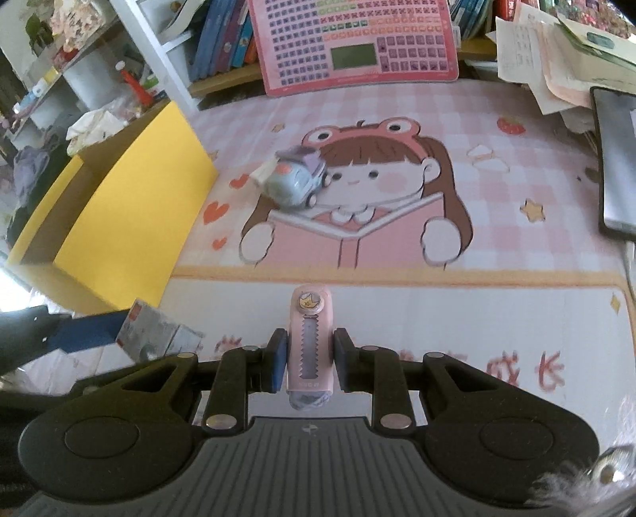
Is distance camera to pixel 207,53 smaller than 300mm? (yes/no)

no

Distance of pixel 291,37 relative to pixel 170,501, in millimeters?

529

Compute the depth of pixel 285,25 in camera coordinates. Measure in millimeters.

363

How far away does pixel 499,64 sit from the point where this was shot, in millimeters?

234

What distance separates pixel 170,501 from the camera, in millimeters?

33

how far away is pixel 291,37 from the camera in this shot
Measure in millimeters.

375

